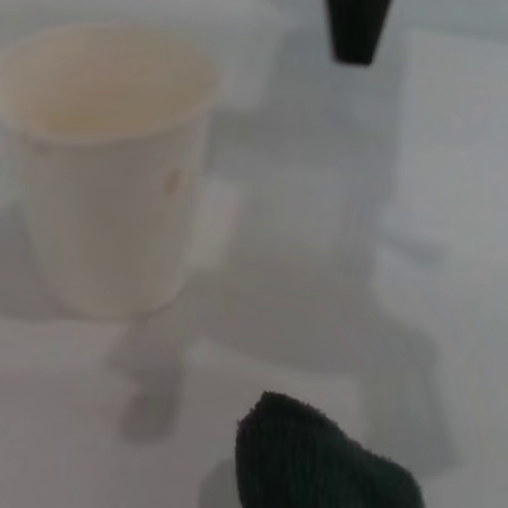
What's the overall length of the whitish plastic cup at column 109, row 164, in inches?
about 3.7in

